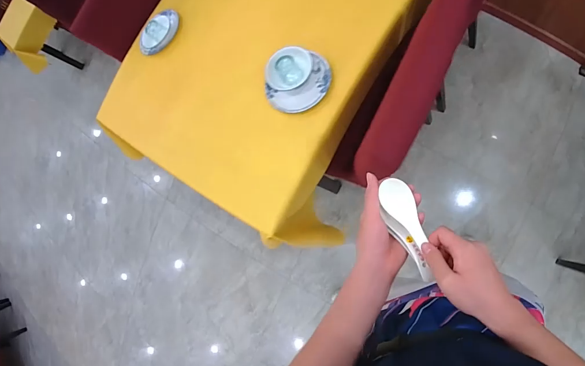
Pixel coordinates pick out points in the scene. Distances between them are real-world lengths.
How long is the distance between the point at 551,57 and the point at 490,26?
1.099 ft

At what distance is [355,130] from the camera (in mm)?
1005

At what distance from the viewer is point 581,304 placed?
1.139 m

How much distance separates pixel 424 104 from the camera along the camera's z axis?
56.8 cm

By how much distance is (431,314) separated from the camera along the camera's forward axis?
0.444 meters

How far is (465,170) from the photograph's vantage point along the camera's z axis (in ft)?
4.661

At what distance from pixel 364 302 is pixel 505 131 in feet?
4.322

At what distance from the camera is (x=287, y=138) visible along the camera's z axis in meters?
0.856

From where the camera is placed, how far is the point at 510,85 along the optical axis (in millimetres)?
1343

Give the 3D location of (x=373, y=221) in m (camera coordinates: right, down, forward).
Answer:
(0.104, 0.050, 0.446)

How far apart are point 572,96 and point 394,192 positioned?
56.85 inches

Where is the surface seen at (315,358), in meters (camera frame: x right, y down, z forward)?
(0.020, 0.219, 0.410)

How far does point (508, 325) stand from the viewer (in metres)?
0.319

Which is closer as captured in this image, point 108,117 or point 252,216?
point 252,216

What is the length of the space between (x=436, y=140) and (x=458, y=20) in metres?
0.966

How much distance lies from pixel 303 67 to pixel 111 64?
6.252 ft

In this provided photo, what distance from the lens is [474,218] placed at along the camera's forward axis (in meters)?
1.379

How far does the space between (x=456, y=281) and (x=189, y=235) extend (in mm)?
1587

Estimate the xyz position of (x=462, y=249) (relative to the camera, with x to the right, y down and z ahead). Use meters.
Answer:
(0.191, 0.075, 0.365)
